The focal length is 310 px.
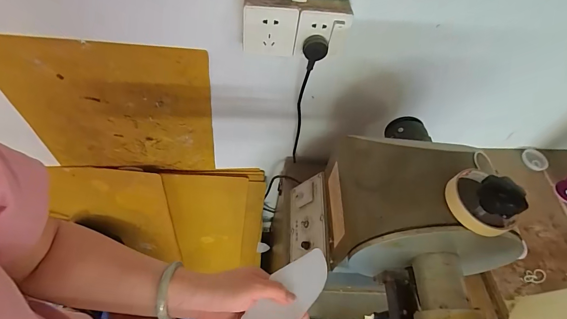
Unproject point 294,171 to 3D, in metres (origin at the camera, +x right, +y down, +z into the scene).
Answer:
(0.031, 0.034, 0.861)

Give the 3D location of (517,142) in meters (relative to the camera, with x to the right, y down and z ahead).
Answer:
(0.671, -0.048, 0.903)

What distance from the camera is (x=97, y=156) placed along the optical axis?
813mm

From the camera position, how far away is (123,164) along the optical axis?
84.1cm

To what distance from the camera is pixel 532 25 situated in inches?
22.66

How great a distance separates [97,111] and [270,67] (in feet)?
1.263

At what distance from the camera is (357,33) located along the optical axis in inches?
20.66

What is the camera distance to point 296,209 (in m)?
0.707

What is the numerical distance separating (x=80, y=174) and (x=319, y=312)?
0.795m

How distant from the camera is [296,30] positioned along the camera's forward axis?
0.504m

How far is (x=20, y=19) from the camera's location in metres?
0.498

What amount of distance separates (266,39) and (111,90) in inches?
13.31

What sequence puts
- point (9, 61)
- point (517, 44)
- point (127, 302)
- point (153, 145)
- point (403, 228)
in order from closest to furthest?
point (127, 302), point (403, 228), point (9, 61), point (517, 44), point (153, 145)

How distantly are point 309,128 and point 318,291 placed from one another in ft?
1.496

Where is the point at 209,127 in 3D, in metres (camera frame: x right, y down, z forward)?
(-0.177, -0.077, 0.750)

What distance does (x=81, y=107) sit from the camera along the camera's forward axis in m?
0.655

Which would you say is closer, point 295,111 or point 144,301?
point 144,301

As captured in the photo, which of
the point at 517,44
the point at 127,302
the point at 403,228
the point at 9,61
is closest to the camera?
the point at 127,302

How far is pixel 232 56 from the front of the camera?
57.5 cm

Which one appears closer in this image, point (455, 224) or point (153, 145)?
point (455, 224)

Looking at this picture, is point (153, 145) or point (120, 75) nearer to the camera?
point (120, 75)

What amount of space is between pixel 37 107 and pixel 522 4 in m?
0.923

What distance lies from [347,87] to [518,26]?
1.058 ft
